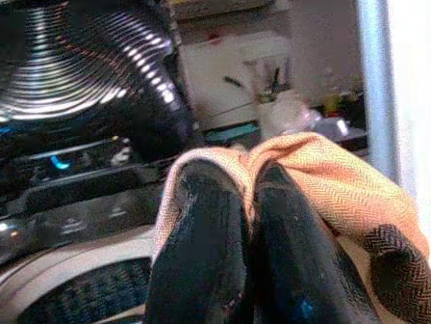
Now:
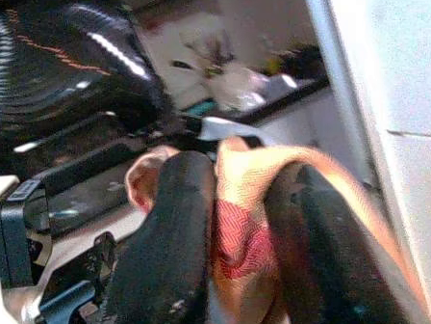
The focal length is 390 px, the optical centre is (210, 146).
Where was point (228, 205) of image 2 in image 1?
moved
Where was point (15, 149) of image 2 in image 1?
[20, 155]
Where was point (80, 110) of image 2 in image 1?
[96, 128]
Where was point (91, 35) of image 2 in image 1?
[127, 48]
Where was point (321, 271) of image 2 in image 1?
on the gripper
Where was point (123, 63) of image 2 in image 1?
[153, 85]
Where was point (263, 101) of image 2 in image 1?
hidden
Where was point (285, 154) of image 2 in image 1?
moved
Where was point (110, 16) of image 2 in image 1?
[152, 32]
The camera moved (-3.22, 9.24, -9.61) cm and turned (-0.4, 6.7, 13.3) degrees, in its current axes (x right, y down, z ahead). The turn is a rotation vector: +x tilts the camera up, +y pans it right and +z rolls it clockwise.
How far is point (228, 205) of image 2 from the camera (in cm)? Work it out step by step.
Same point in image 1: it moved, so can't triangulate
Estimated depth ~ 8.4 cm
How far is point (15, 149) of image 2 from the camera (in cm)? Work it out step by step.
Same point in image 1: (20, 155)
Lens distortion: small
With the camera's turn undone = (20, 155) rotated by (0.4, -6.7, -13.3) degrees = (-32, 205)
Shift in y = 205 - 149 = 56 px
Pixels from centre = 205 - 146 = 59 px
Depth = (focal length * move down - pixels from centre * move ahead) / shift = (390 * 9.24 - 59 * (-9.61)) / 56 = (3603.6 - (-566.99)) / 56 = 4170.59 / 56 = 74.5 cm
